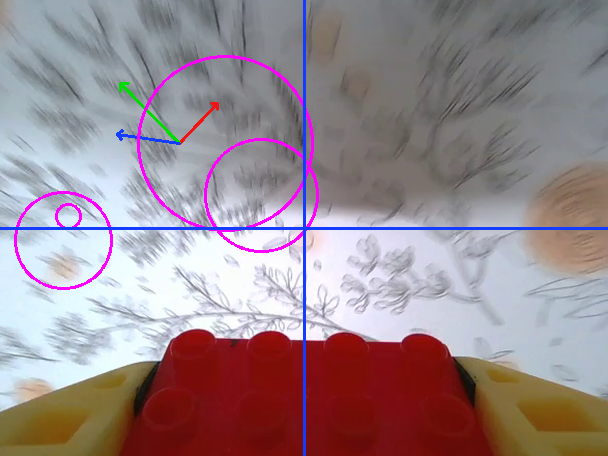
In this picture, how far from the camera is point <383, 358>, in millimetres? roughly 85 millimeters
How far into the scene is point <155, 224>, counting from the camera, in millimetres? roughly 150 millimeters
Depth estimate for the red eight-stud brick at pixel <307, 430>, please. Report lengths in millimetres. roughly 71 millimeters
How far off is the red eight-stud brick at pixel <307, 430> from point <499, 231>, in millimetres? roughly 102 millimeters
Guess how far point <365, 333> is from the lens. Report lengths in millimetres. roughly 157 millimeters
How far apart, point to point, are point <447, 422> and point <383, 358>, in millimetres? roughly 18 millimeters
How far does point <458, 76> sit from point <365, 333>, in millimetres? roughly 96 millimeters
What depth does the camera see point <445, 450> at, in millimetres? roughly 68 millimeters
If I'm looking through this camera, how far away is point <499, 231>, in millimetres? roughly 140 millimeters
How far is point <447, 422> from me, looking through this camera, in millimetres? roughly 71 millimeters
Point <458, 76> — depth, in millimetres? roughly 125 millimeters
